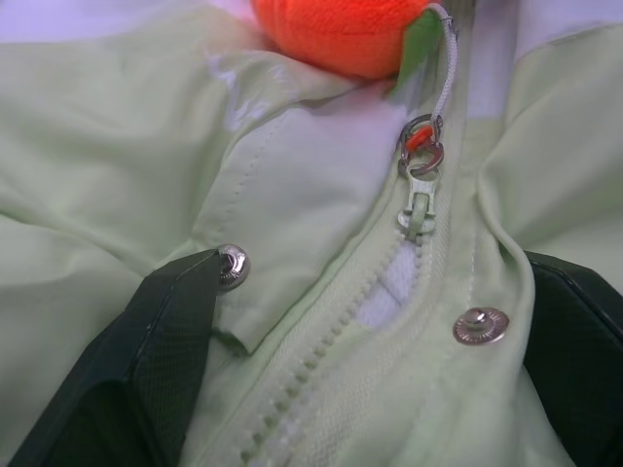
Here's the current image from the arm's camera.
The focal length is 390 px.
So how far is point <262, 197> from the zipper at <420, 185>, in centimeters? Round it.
5 centimeters
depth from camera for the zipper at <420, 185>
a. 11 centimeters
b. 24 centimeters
a
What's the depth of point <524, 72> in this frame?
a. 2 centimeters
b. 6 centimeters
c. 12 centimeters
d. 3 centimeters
c
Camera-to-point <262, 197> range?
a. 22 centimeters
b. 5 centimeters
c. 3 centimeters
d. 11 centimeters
d
